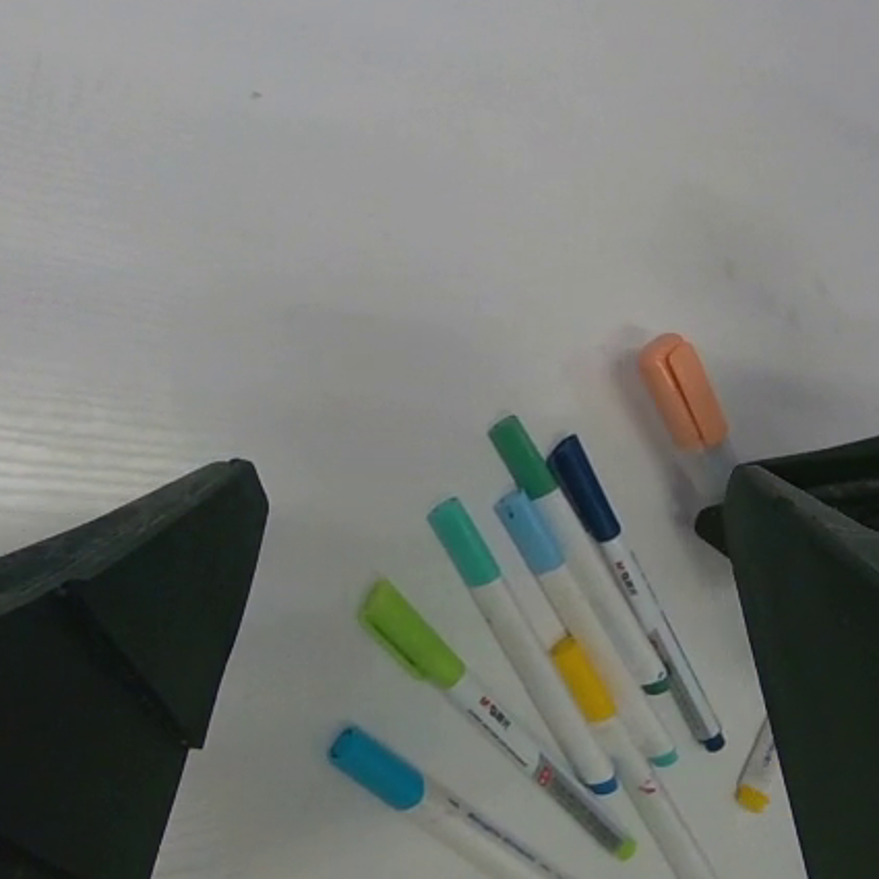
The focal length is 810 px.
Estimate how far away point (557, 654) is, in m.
0.292
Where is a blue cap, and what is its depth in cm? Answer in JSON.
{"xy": [356, 753], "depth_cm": 24.5}
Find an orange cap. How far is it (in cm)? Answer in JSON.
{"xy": [675, 373], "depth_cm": 30.5}
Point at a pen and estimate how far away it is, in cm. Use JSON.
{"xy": [569, 460], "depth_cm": 30.3}
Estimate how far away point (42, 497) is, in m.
0.217
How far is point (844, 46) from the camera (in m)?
0.460
